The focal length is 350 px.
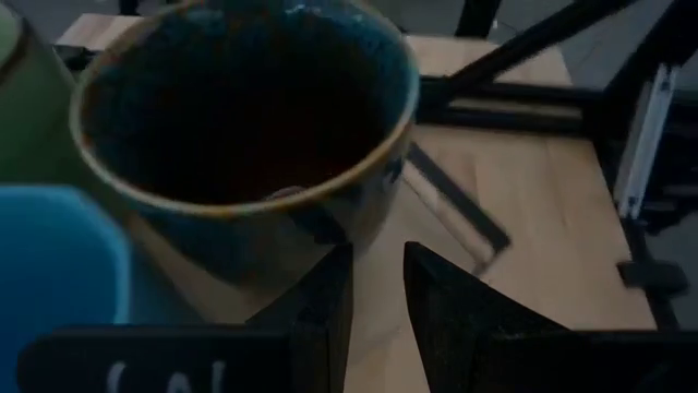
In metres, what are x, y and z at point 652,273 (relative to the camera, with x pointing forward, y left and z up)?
(0.338, -0.291, -0.071)

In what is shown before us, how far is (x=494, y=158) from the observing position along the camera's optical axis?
0.423 metres

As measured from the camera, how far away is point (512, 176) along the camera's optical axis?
409 mm

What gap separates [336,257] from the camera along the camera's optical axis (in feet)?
0.304

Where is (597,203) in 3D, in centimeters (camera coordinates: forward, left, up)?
(39.0, -27.4, -0.4)

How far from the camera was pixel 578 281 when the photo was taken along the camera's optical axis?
0.342 m

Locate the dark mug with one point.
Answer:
[241, 120]

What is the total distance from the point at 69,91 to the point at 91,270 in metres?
0.077

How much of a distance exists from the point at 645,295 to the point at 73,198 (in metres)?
0.441

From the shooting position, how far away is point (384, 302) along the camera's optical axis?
32.7cm

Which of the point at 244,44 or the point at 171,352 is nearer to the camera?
the point at 171,352

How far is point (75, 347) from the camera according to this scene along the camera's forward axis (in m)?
0.034

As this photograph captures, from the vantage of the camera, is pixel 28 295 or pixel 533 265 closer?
pixel 28 295

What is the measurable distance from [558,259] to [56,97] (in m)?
0.404

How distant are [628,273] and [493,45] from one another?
369 mm

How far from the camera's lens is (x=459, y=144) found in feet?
1.425

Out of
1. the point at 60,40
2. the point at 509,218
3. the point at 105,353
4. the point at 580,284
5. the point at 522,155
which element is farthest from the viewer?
the point at 60,40

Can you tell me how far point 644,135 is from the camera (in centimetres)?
36.7
